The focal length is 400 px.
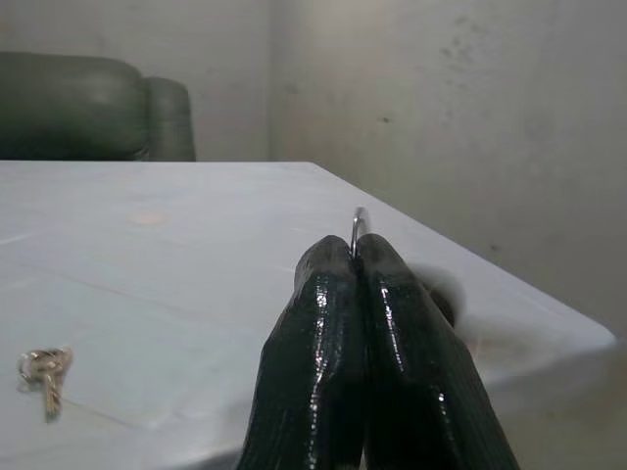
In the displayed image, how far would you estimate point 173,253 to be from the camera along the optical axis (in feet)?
1.463

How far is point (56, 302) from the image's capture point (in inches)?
13.52

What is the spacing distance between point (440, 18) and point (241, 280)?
71.3cm

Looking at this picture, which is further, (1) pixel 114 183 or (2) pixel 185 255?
(1) pixel 114 183

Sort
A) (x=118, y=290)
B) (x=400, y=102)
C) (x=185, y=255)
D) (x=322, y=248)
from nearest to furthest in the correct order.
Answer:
1. (x=322, y=248)
2. (x=118, y=290)
3. (x=185, y=255)
4. (x=400, y=102)

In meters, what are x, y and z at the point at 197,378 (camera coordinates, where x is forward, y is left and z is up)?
(0.270, 0.077, -0.100)

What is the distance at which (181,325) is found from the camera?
32.4cm

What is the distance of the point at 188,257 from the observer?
43.7 cm

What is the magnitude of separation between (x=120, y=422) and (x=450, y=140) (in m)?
0.753

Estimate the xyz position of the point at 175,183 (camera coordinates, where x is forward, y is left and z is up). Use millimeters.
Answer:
(813, 276, 96)

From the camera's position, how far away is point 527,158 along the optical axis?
0.678 meters

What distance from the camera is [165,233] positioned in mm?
494

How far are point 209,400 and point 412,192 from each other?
724mm

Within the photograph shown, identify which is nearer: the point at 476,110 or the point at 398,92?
the point at 476,110

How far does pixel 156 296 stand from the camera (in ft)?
1.190

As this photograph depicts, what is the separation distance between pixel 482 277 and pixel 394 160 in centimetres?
54.9

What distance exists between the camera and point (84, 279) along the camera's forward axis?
0.382m

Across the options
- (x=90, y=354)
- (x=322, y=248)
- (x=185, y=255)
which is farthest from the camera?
(x=185, y=255)

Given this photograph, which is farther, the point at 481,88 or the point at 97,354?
the point at 481,88

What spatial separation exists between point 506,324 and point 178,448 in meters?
0.279

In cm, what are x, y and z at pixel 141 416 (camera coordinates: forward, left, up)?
(23.9, 10.2, -11.1)

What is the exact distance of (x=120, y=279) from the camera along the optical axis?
0.385 metres

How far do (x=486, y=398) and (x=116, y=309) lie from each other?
34.2 cm
